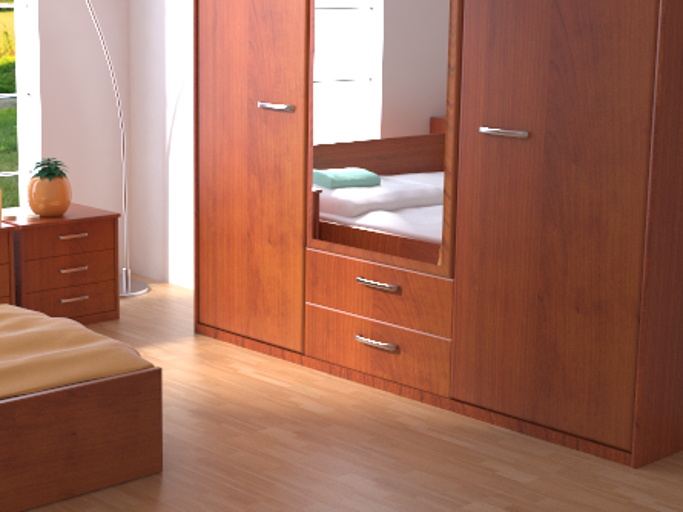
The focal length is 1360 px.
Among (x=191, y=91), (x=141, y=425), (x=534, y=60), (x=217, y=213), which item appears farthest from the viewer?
(x=191, y=91)

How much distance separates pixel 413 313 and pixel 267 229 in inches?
28.9

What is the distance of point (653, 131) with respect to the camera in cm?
364

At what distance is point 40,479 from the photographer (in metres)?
3.45

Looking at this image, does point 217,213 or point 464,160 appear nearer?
point 464,160

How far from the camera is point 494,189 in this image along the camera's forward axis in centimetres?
407

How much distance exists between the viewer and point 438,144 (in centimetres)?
421

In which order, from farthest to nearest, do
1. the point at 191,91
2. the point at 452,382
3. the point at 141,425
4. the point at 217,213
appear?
1. the point at 191,91
2. the point at 217,213
3. the point at 452,382
4. the point at 141,425

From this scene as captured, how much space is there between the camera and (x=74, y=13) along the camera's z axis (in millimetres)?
5875

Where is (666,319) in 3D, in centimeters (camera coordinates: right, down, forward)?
(91, 18, 381)

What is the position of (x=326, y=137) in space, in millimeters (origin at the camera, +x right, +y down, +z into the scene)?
(-51, -399, 4564)

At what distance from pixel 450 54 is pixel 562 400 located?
110 cm

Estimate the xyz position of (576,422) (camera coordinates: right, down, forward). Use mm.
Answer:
(683, 484, 3951)

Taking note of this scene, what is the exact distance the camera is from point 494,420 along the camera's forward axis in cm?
418

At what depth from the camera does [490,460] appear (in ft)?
12.7

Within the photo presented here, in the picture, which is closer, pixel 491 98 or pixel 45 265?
pixel 491 98

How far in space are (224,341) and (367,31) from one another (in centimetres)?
138

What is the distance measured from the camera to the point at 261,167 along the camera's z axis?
4834 millimetres

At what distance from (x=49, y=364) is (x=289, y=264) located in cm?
136

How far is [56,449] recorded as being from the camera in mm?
3473

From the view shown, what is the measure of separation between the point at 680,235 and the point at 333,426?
46.6 inches

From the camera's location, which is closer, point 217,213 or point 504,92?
point 504,92

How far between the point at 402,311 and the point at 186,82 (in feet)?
6.22
